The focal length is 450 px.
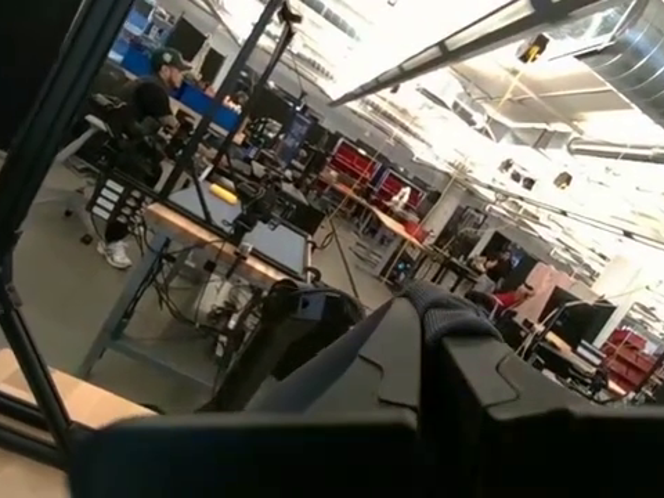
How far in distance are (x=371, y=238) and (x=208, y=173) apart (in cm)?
320.7

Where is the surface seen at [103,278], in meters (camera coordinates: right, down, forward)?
(-1.388, 0.182, 2.840)

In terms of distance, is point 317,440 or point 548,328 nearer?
point 317,440

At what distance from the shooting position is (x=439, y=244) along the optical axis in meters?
5.470

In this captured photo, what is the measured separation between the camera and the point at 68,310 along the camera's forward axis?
2.401 meters

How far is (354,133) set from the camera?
534.2 centimetres

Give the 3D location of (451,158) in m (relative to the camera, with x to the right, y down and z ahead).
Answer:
(1.460, -1.099, 5.352)

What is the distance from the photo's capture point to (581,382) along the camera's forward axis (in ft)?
11.081

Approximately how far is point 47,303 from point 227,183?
43.10 inches

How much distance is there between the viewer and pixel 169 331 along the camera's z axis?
2499 mm

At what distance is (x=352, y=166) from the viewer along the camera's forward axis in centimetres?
538.7

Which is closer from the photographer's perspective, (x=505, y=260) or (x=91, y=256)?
(x=91, y=256)

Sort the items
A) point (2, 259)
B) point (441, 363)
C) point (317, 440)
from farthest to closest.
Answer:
point (2, 259) > point (441, 363) > point (317, 440)

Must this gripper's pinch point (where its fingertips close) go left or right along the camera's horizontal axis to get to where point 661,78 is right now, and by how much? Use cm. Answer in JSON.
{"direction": "right", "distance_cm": 175.6}

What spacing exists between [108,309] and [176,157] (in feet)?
3.217

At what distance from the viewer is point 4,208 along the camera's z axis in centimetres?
59.6

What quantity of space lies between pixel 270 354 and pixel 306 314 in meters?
0.098

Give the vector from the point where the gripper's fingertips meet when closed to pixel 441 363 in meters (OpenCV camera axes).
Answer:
(0.000, 0.001, -0.031)

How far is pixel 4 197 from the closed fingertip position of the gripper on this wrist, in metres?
0.652

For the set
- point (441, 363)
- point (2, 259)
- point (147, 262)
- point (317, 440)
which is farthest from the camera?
point (147, 262)

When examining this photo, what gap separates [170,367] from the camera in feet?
7.323

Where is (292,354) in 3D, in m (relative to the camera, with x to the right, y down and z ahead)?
(-0.056, 0.156, 0.667)

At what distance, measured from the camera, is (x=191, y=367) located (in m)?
2.308

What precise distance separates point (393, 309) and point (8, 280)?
0.697 meters

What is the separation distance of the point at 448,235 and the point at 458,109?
4.939 feet

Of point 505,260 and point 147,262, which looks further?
point 505,260

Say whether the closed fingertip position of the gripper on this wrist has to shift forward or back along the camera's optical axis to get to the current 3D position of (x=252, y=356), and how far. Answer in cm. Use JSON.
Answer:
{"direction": "forward", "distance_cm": 57.3}
